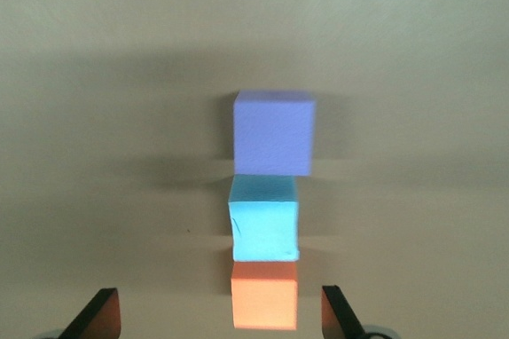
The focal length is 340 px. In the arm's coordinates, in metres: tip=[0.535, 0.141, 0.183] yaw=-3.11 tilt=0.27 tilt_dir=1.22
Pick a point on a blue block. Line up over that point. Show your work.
Blue block: at (263, 203)
Going straight down, the gripper lands at: (249, 161)
Error right in the picture: about 0.017 m
Error up in the picture: about -0.015 m
Picture right, in the arm's axes = (cos(yaw), sin(yaw)) = (cos(-3.11), sin(-3.11)) = (-1.000, -0.032)
Picture up, in the arm's axes = (-sin(yaw), cos(yaw)) = (0.032, -1.000)
Move = error right * picture right + error up * picture up = 0.017 * (-1.000, -0.032) + (-0.015) * (0.032, -1.000) = (-0.017, 0.014) m
Target = tip + move = (0.535, 0.141) + (-0.017, 0.014) = (0.518, 0.155) m
Length of the move = sqrt((-0.017)^2 + 0.014^2) = 0.022 m
Already lined up (within 0.02 m)? 0.022 >= 0.02, so no
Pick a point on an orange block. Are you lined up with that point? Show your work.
Orange block: at (263, 286)
Going straight down, the gripper lands at: (249, 161)
Error right in the picture: about 0.018 m
Error up in the picture: about -0.104 m
Picture right, in the arm's axes = (cos(yaw), sin(yaw)) = (cos(-3.11), sin(-3.11)) = (-1.000, -0.032)
Picture up, in the arm's axes = (-sin(yaw), cos(yaw)) = (0.032, -1.000)
Move = error right * picture right + error up * picture up = 0.018 * (-1.000, -0.032) + (-0.104) * (0.032, -1.000) = (-0.021, 0.103) m
Target = tip + move = (0.535, 0.141) + (-0.021, 0.103) = (0.514, 0.244) m
Length of the move = sqrt((-0.021)^2 + 0.103^2) = 0.105 m
Lined up (within 0.02 m)? 0.105 >= 0.02, so no
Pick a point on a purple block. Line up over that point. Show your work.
Purple block: at (273, 121)
Going straight down, the gripper lands at: (249, 161)
Error right in the picture: about 0.023 m
Error up in the picture: about 0.055 m
Picture right, in the arm's axes = (cos(yaw), sin(yaw)) = (cos(-3.11), sin(-3.11)) = (-1.000, -0.032)
Picture up, in the arm's axes = (-sin(yaw), cos(yaw)) = (0.032, -1.000)
Move = error right * picture right + error up * picture up = 0.023 * (-1.000, -0.032) + 0.055 * (0.032, -1.000) = (-0.021, -0.056) m
Target = tip + move = (0.535, 0.141) + (-0.021, -0.056) = (0.514, 0.085) m
Length of the move = sqrt((-0.021)^2 + (-0.056)^2) = 0.060 m
Already lined up (within 0.02 m)? 0.060 >= 0.02, so no
